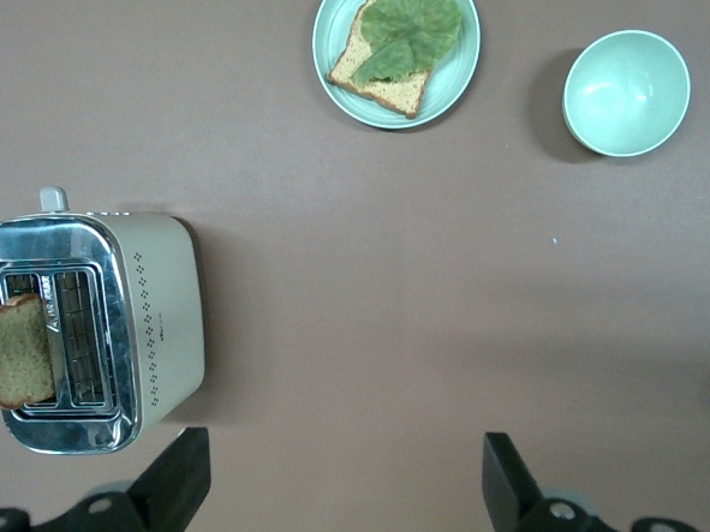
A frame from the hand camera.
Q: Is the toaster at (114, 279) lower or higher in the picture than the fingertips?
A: Higher.
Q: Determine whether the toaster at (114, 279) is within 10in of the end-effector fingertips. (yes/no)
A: No.
